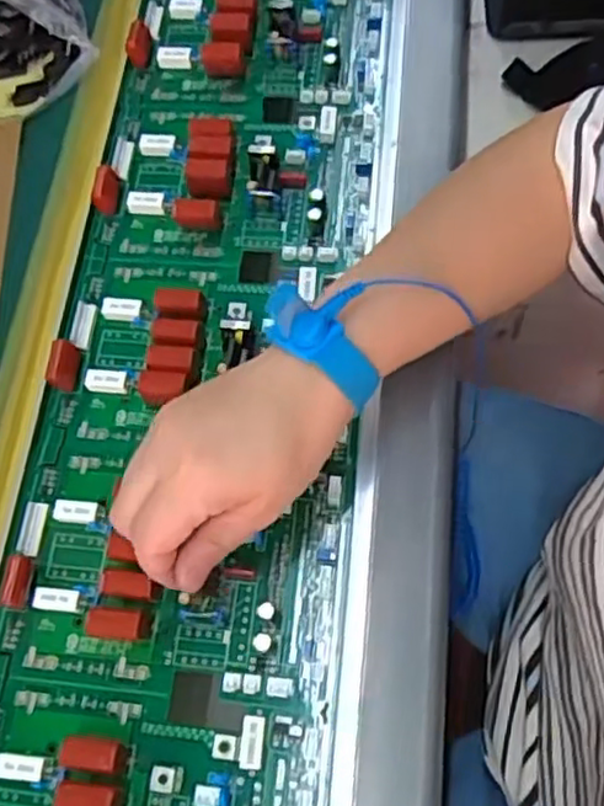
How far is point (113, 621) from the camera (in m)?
0.363
